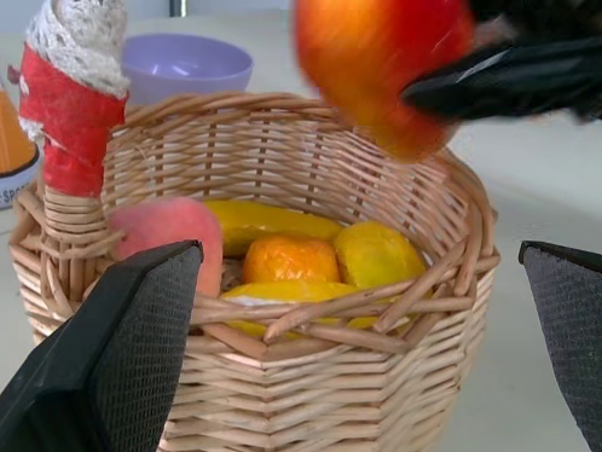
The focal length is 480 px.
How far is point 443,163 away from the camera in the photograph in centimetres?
23.8

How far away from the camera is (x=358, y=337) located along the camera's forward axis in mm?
131

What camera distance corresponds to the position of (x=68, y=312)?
13.3 centimetres

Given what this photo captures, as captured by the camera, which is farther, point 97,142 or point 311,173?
point 311,173

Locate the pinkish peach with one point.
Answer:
(168,235)

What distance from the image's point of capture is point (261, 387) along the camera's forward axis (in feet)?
0.45

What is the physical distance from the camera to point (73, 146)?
0.395 ft

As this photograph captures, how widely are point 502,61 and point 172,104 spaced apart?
18.0 cm

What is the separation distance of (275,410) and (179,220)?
0.10 meters

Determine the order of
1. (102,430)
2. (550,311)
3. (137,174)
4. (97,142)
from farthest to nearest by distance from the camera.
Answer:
(137,174) > (97,142) > (550,311) > (102,430)

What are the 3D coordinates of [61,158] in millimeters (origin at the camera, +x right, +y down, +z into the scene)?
(-61, -17, 122)

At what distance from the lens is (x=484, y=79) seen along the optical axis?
13.7cm

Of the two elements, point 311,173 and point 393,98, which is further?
point 311,173

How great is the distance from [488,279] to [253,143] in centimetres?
17.3

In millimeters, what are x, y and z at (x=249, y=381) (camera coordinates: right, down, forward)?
(-14, 44, 134)

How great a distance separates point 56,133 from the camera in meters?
0.12

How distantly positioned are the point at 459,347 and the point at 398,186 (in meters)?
0.12

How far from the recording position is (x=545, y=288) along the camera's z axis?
91 mm
